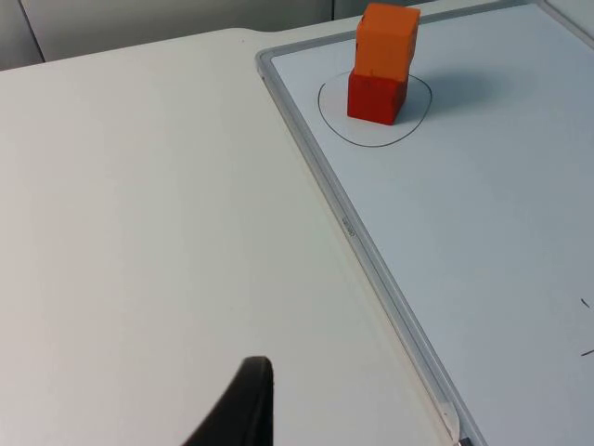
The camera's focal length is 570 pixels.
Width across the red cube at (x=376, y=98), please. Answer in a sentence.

The red cube at (x=376, y=98) is roughly 5.6 centimeters across.

